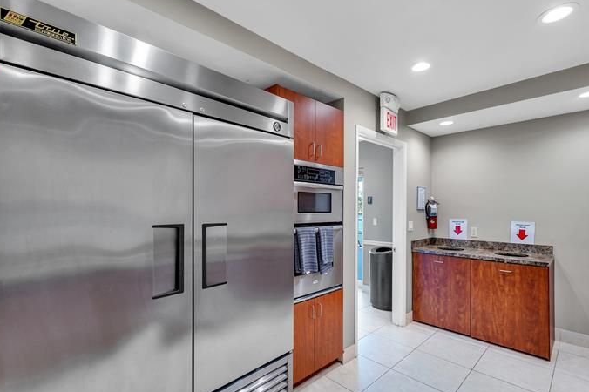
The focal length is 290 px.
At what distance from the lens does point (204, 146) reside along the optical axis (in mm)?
1519

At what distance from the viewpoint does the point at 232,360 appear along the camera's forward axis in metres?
1.58

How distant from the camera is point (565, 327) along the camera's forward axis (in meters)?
2.90

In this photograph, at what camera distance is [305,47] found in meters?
2.13

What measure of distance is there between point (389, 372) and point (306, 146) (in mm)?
2058

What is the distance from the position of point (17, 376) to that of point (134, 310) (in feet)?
1.30

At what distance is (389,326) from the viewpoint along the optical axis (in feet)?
11.1

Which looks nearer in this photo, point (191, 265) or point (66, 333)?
point (66, 333)

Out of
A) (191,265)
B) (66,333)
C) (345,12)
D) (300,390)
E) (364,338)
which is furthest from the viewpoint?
(364,338)

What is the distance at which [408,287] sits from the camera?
3.45 metres

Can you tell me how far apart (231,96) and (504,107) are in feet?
8.84

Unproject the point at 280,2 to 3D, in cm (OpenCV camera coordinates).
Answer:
(-8, -110, 169)

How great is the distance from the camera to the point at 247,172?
1.71 m

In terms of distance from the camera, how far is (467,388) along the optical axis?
7.10ft

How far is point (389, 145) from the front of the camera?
3231mm

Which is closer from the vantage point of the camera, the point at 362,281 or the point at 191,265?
the point at 191,265

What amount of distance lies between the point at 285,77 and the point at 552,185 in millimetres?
3056

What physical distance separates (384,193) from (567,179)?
6.78ft

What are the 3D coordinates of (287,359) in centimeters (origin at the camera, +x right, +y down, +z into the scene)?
(-4, 111, 190)

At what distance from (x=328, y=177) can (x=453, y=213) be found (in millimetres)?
2255

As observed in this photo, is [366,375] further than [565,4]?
Yes

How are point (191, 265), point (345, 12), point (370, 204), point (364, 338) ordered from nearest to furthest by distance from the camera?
point (191, 265)
point (345, 12)
point (364, 338)
point (370, 204)

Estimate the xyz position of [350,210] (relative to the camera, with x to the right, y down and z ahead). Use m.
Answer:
(0.52, 0.14, 2.66)
